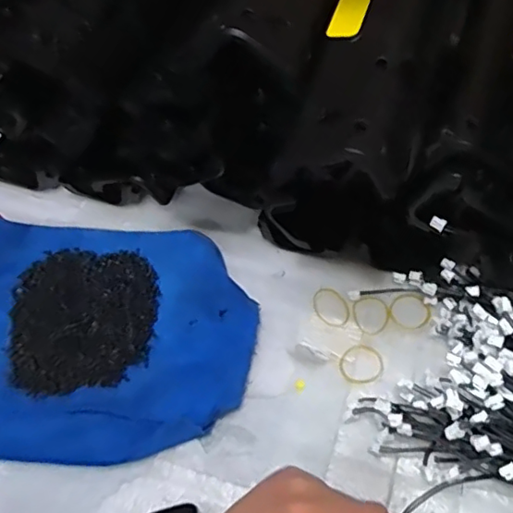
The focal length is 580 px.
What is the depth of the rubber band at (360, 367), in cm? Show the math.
Opposite edges: (338, 364), (383, 364)
Real size ~ 3.2 cm
Size in pixels = 383 - 338 = 45 px
Distance from the camera = focal length * real size / size in pixels = 580 * 3.2 / 45 = 41.2 cm
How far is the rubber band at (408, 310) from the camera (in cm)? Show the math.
Opposite edges: (389, 311), (430, 311)
Real size ~ 3.1 cm
Size in pixels = 430 - 389 = 41 px
Distance from the camera = focal length * real size / size in pixels = 580 * 3.1 / 41 = 43.9 cm
